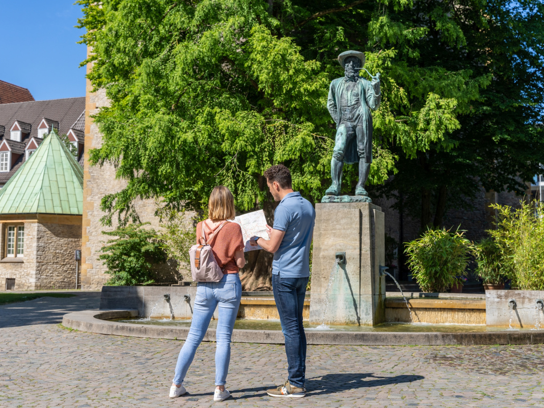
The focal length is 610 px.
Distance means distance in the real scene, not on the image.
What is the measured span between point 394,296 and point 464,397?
629cm

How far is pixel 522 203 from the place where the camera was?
1044 cm

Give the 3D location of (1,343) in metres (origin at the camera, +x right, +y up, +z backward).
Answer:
(-3.53, -1.81, -7.91)

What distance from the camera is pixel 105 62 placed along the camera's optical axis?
1731 centimetres

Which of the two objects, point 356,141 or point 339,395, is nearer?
point 339,395

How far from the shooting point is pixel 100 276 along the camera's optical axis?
26.0 meters

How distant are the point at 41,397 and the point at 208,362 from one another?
1.91 m

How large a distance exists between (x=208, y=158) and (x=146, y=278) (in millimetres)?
7348

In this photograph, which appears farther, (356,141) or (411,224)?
(411,224)

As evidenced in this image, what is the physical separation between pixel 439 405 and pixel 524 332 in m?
3.54

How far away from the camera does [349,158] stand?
933cm

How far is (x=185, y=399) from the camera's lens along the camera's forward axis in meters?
4.51

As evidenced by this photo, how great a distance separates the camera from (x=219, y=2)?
47.7 feet

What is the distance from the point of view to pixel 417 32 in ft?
50.4

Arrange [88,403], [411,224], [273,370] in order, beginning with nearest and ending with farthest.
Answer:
[88,403], [273,370], [411,224]

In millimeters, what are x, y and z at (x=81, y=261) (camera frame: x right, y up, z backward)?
(-9075, -2744, -28900)

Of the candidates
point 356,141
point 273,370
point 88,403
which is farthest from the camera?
point 356,141

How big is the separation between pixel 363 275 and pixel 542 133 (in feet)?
43.7

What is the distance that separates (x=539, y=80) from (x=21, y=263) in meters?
23.4

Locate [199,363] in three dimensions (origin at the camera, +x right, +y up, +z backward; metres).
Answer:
(-0.73, -1.61, -6.13)

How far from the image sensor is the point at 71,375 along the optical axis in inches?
219

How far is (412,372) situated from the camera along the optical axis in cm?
553

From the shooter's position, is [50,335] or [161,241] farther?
[161,241]
